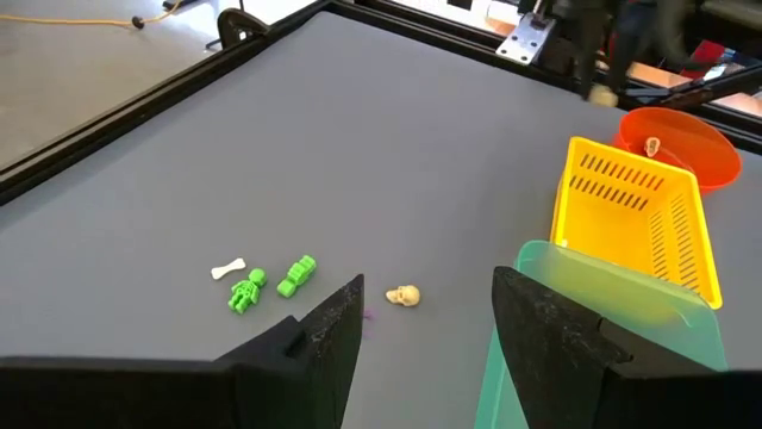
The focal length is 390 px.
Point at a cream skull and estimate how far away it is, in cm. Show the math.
Position in the image: (405, 296)
Edge pixels: (386, 296), (419, 296)
Size in the image = 419 - 386 = 33 px
Physical size ≈ 2.5 cm
Distance = focal length * physical size / size in the image = 390 * 2.5 / 33 = 29.5 cm
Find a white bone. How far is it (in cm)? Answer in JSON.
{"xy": [230, 268], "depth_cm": 29.9}
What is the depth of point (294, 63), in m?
0.510
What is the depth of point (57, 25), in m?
2.183
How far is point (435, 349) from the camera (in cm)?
27.7
